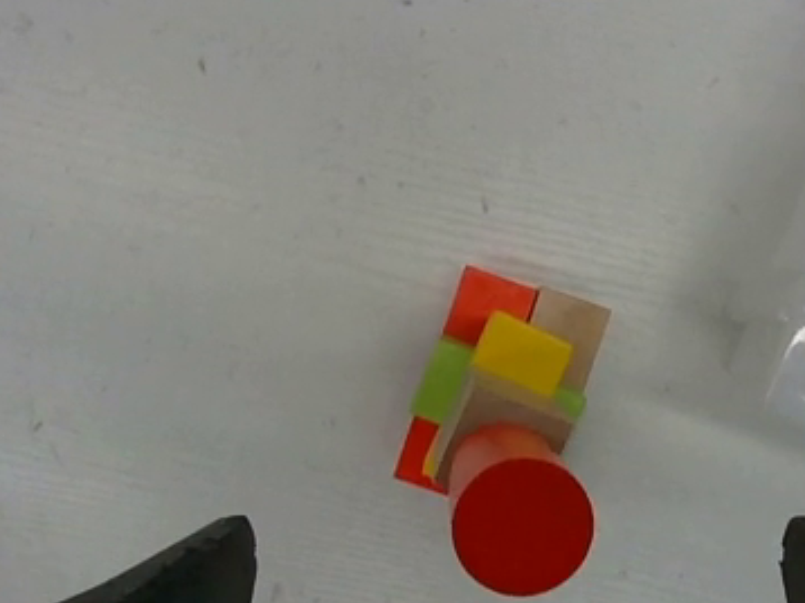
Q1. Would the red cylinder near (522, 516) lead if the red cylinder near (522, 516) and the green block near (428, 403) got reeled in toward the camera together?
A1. Yes.

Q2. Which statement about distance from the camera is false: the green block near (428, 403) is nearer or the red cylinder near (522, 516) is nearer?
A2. The green block is nearer.

